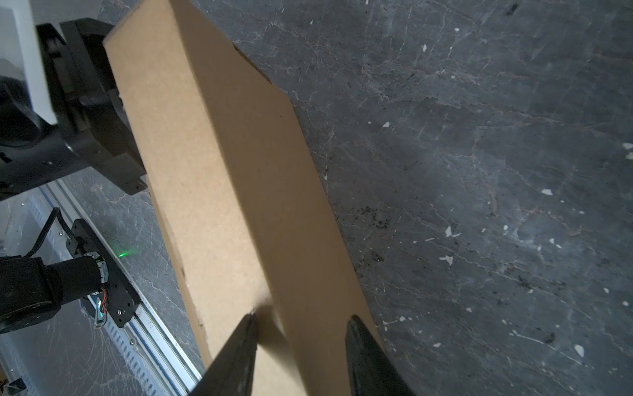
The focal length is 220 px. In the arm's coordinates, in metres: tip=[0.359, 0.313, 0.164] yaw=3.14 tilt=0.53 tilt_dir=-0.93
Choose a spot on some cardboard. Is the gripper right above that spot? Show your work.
Cardboard: at (254, 241)
Going straight down, the gripper lands at: (353, 244)
Offset right in the image ≈ -0.023 m
Offset up in the image ≈ 0.033 m
Image right, in the arm's axes = (cos(yaw), sin(yaw)) = (cos(3.14), sin(3.14)) = (-1.000, 0.002)
Image up, in the arm's axes = (-sin(yaw), cos(yaw)) = (-0.002, -1.000)
Move = offset right × image right + offset up × image up = -0.023 × (-1.000, 0.002) + 0.033 × (-0.002, -1.000) = (0.023, -0.033) m
Goal = tip + move = (0.359, 0.313) + (0.023, -0.033) = (0.382, 0.280) m
Length of the move = √(0.023² + (-0.033)²) = 0.040 m
Lined up (within 0.02 m)? 0.040 ≥ 0.02, so no
